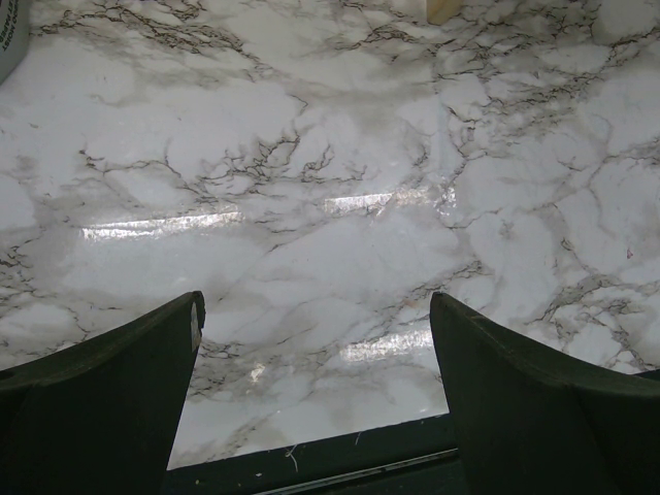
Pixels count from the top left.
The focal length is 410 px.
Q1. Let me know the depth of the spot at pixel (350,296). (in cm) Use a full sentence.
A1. The depth at the spot at pixel (350,296) is 30.6 cm.

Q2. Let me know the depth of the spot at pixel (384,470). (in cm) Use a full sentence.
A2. The depth at the spot at pixel (384,470) is 30.9 cm.

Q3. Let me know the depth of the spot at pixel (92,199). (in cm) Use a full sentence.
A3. The depth at the spot at pixel (92,199) is 26.8 cm.

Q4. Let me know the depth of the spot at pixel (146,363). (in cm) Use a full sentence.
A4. The depth at the spot at pixel (146,363) is 10.6 cm.

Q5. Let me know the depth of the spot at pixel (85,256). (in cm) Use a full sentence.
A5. The depth at the spot at pixel (85,256) is 26.6 cm.

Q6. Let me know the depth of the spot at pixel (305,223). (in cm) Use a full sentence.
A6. The depth at the spot at pixel (305,223) is 30.0 cm.

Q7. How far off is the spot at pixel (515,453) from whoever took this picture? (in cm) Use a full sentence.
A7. The depth of the spot at pixel (515,453) is 8.1 cm.

